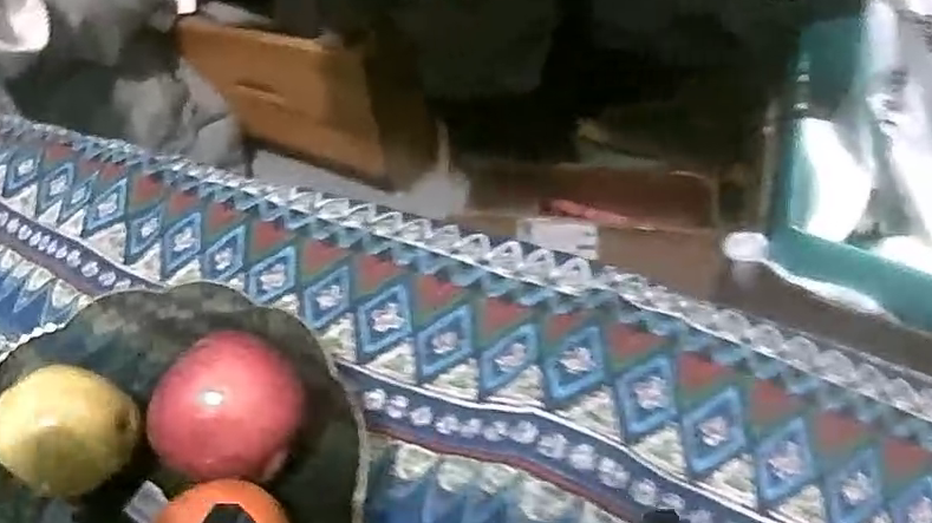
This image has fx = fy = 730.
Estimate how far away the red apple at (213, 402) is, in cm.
31.1
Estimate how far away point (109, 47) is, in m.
0.77
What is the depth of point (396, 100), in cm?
83.9
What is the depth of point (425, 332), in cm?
36.3
